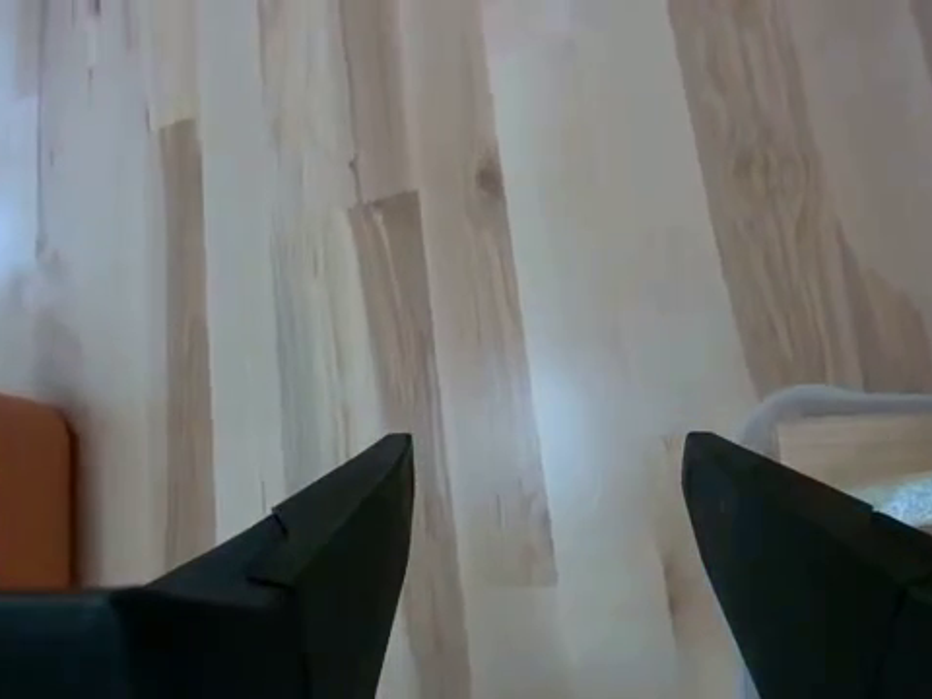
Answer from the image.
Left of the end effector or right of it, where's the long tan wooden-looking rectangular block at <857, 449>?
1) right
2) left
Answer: 1
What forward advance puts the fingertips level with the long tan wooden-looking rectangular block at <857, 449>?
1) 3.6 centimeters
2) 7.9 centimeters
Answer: 2
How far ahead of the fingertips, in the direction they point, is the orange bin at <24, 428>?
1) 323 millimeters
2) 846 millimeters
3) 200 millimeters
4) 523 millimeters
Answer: 3
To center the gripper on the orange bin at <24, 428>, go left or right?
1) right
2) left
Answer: 2
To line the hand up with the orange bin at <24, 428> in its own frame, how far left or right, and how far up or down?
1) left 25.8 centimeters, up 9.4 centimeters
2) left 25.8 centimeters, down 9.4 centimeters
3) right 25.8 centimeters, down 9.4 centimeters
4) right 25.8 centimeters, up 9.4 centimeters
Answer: 2
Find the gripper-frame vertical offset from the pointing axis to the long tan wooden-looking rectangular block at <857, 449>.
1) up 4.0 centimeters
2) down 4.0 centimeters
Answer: 2
